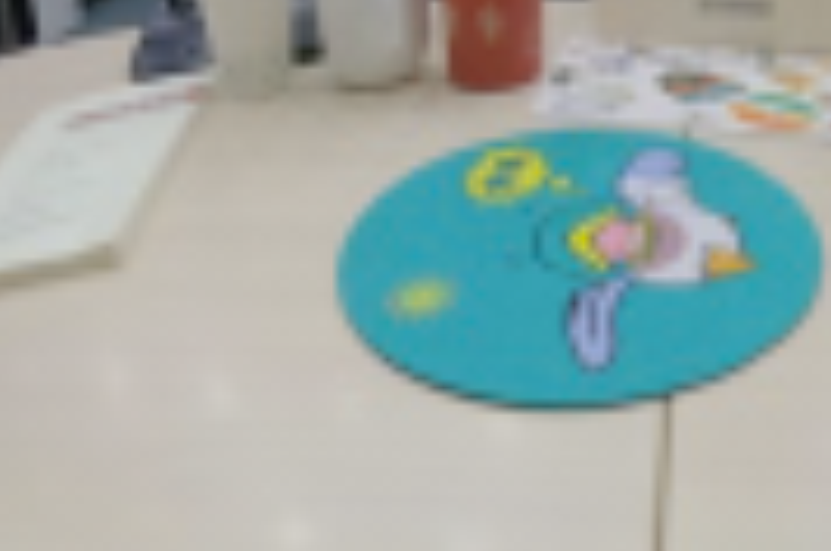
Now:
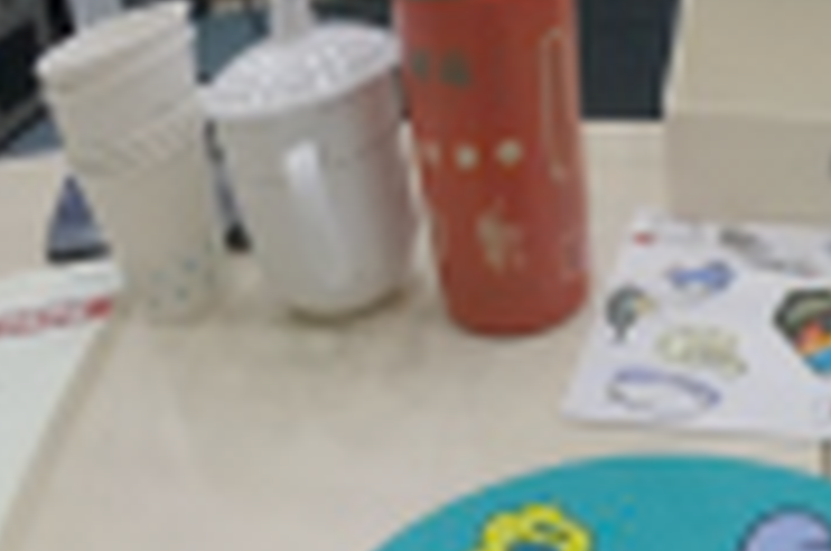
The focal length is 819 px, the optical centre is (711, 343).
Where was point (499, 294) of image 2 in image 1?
[489, 57]
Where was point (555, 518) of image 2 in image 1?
[523, 151]
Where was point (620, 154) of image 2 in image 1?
[559, 11]
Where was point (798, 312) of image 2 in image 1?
[673, 80]
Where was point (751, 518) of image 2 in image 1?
[637, 150]
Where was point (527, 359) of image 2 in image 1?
[502, 100]
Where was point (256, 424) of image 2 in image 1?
[328, 134]
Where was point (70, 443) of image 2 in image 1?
[183, 158]
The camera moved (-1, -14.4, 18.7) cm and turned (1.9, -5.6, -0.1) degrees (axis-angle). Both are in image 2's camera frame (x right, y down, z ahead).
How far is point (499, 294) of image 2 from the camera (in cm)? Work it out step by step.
In image 1: (489, 57)
Lens distortion: too large to triangulate
Depth by eye ≈ 31.0 cm
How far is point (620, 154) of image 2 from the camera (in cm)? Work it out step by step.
In image 1: (559, 11)
Lens distortion: too large to triangulate
Depth by eye ≈ 46.0 cm
